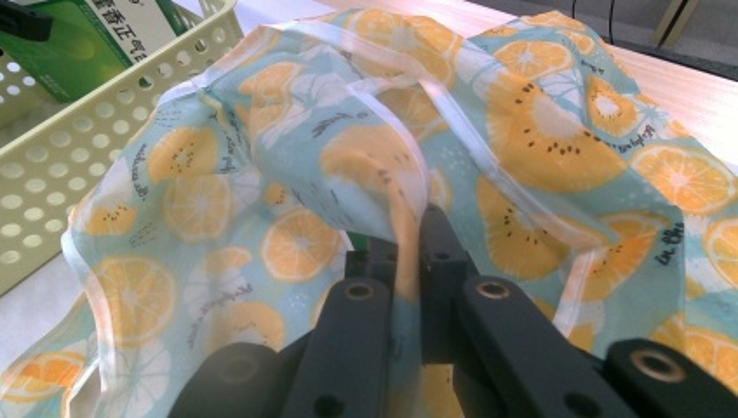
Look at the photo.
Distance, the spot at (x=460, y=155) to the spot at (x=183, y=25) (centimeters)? roughly 31.0 cm
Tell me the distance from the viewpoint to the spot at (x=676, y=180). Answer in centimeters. roughly 21.9 cm
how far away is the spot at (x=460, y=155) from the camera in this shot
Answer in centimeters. roughly 16.4 cm
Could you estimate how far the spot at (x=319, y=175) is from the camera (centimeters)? roughly 10.7 cm
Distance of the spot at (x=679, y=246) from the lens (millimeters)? roughly 144 mm
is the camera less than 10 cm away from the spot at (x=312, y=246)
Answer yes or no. no
